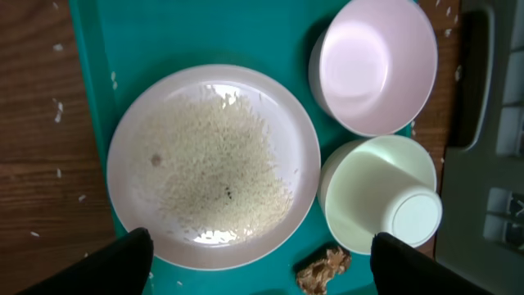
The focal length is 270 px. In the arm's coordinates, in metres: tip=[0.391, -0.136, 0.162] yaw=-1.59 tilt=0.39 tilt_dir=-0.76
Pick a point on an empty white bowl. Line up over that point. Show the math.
Empty white bowl: at (377, 65)
Spot straight below the gripper: (215, 156)
Error right in the picture ≈ 0.162 m
Error up in the picture ≈ 0.087 m
Picture right, in the arm's axes = (cos(yaw), sin(yaw)) = (cos(-1.59), sin(-1.59)) = (-0.019, -1.000)
Picture up, in the arm's axes = (-sin(yaw), cos(yaw)) = (1.000, -0.019)
Move = error right · picture right + error up · picture up = 0.162 · (-0.019, -1.000) + 0.087 · (1.000, -0.019) = (0.084, -0.164) m
New position = tip + move = (0.391, -0.136) + (0.084, -0.164) = (0.475, -0.300) m
Length of the move = √(0.084² + (-0.164)²) = 0.184 m
Lined up before the move (within 0.02 m)? 0.184 ≥ 0.02, so no
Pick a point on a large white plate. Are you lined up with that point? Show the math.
Large white plate: at (213, 164)
Spot straight below the gripper: (215, 156)
Error right in the picture ≈ -0.002 m
Error up in the picture ≈ -0.008 m
Picture right, in the arm's axes = (cos(yaw), sin(yaw)) = (cos(-1.59), sin(-1.59)) = (-0.019, -1.000)
Picture up, in the arm's axes = (-sin(yaw), cos(yaw)) = (1.000, -0.019)
Move = error right · picture right + error up · picture up = -0.002 · (-0.019, -1.000) + (-0.008) · (1.000, -0.019) = (-0.008, 0.002) m
New position = tip + move = (0.391, -0.136) + (-0.008, 0.002) = (0.383, -0.134) m
Length of the move = √((-0.008)² + 0.002²) = 0.008 m
Lined up (within 0.02 m)? 0.008 < 0.02, so yes
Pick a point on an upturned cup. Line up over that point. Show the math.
Upturned cup: at (413, 217)
Spot straight below the gripper: (215, 156)
Error right in the picture ≈ 0.149 m
Error up in the picture ≈ -0.041 m
Picture right, in the arm's axes = (cos(yaw), sin(yaw)) = (cos(-1.59), sin(-1.59)) = (-0.019, -1.000)
Picture up, in the arm's axes = (-sin(yaw), cos(yaw)) = (1.000, -0.019)
Move = error right · picture right + error up · picture up = 0.149 · (-0.019, -1.000) + (-0.041) · (1.000, -0.019) = (-0.044, -0.148) m
New position = tip + move = (0.391, -0.136) + (-0.044, -0.148) = (0.347, -0.284) m
Length of the move = √((-0.044)² + (-0.148)²) = 0.154 m
Lined up before the move (within 0.02 m)? 0.154 ≥ 0.02, so no
